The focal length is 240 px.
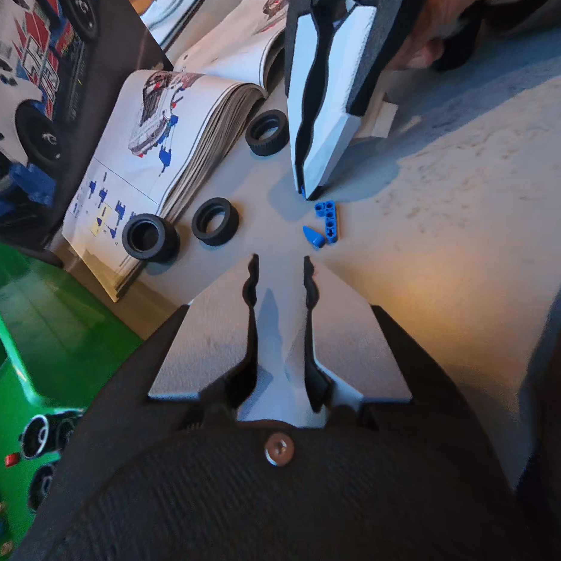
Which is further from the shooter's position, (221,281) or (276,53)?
(276,53)

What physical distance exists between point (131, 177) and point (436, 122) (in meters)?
0.296

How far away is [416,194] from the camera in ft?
0.529

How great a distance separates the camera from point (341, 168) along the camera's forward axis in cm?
19.2

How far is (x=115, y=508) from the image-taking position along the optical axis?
0.043 metres

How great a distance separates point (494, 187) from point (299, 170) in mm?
124

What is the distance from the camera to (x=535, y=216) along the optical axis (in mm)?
131

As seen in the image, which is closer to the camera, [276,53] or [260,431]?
[260,431]

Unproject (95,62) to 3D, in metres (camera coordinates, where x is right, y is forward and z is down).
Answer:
(-0.228, 0.299, -0.269)

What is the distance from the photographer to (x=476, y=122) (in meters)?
0.161

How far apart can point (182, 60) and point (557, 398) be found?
1.627 ft

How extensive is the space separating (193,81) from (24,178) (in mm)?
242

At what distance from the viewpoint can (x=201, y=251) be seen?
8.79 inches

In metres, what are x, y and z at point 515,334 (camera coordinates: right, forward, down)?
(0.116, 0.118, 0.026)

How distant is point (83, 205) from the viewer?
312 millimetres

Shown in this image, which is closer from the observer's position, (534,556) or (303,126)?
(534,556)

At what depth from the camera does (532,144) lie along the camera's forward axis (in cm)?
14.3

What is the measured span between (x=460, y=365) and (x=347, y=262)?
0.084 meters

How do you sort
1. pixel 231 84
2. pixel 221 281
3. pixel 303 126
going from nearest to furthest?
pixel 221 281 → pixel 303 126 → pixel 231 84

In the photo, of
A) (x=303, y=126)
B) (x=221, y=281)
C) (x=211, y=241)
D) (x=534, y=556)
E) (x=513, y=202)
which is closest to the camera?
(x=534, y=556)

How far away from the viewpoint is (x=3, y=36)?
0.805ft

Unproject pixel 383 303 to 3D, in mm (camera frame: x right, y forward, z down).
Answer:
(63, 147, 14)

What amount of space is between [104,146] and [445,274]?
40.5 cm
